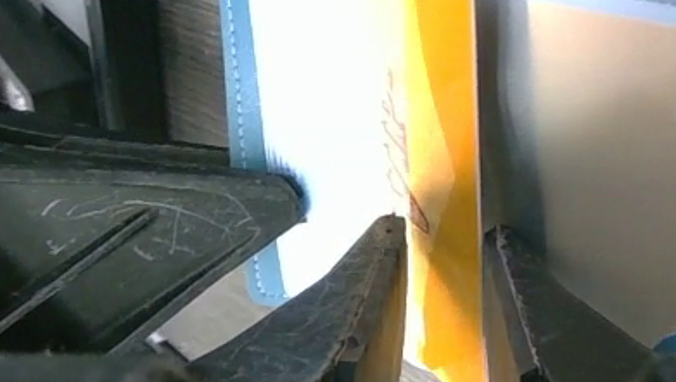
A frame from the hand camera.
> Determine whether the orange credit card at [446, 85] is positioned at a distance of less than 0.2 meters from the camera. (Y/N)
Y
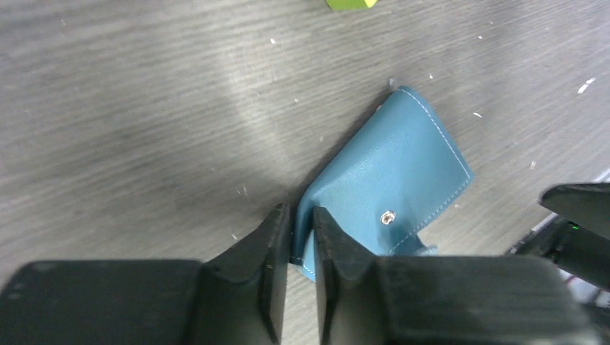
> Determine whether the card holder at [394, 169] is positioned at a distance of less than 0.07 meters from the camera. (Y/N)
N
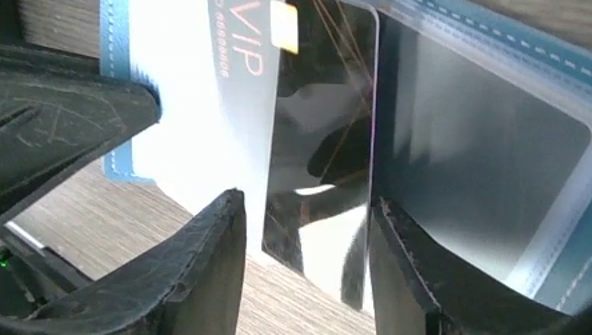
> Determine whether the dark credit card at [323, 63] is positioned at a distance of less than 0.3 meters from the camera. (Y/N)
Y
